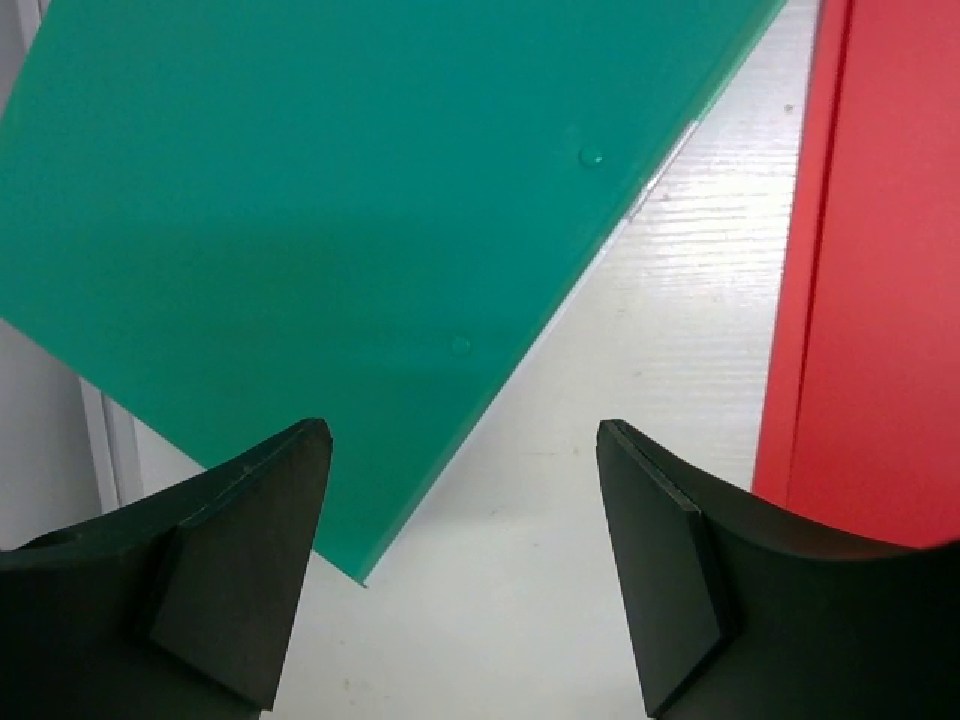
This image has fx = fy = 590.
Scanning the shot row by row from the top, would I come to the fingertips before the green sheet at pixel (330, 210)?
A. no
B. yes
A. no
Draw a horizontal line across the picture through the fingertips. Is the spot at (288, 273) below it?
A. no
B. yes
A. no
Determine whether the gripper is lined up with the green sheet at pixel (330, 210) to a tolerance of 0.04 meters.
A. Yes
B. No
B. No
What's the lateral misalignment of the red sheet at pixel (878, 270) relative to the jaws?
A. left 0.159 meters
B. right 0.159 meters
B. right 0.159 meters
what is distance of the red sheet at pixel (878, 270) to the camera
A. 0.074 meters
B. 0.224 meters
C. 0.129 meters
B. 0.224 meters
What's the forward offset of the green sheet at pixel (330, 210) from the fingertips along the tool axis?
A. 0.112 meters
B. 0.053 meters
A. 0.112 meters
